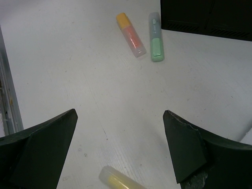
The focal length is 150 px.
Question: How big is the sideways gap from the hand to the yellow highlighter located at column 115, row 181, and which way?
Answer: 0.011 meters left

